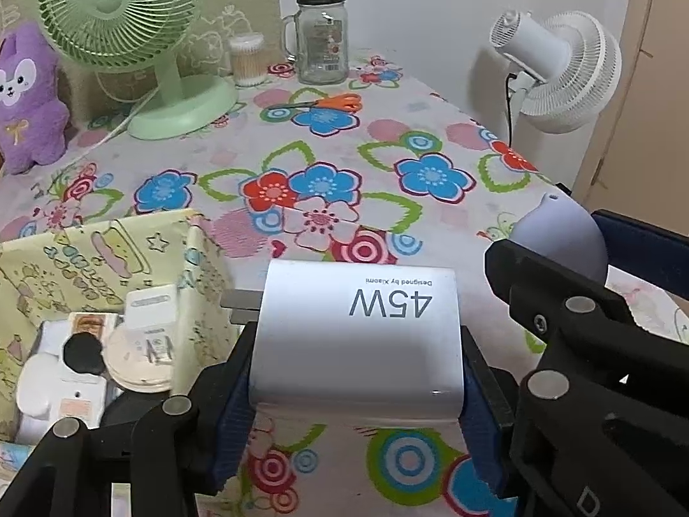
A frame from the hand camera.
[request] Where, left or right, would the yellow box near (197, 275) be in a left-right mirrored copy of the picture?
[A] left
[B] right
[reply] B
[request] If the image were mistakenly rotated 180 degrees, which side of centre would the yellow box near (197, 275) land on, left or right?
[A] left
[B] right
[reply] B
